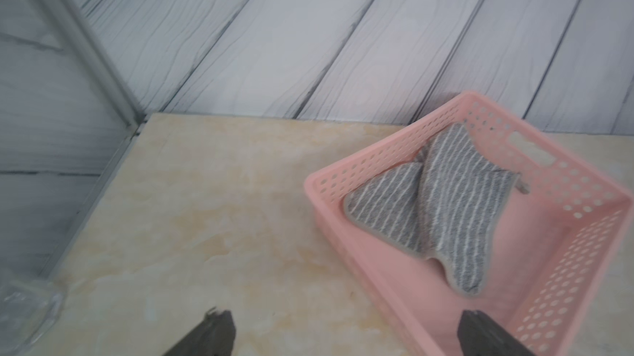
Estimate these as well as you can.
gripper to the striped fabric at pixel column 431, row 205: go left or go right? right
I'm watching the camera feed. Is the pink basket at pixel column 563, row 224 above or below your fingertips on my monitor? above
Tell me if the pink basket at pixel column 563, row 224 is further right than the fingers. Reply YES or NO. YES
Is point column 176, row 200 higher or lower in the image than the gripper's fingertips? higher
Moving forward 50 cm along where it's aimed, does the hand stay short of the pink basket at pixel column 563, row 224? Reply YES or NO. NO
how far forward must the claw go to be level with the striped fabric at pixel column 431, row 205 19.2 cm
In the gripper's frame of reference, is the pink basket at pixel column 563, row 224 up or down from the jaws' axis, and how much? 13.4 cm down
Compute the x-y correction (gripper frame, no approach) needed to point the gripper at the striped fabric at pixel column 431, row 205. 12.2 cm right and 8.6 cm down
